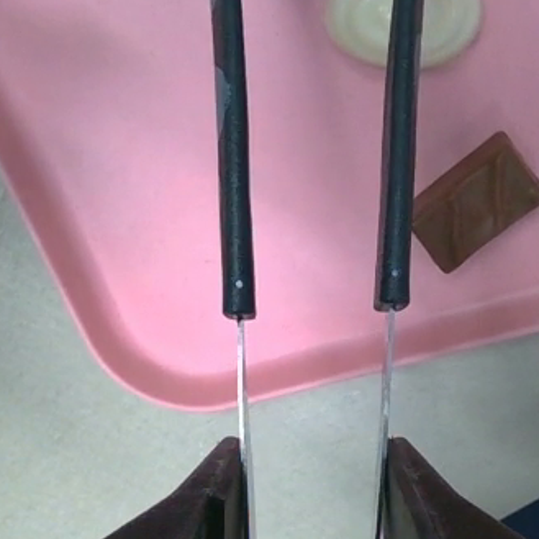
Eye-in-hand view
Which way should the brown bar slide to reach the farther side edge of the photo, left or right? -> left
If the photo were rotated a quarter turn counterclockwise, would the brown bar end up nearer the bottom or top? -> top
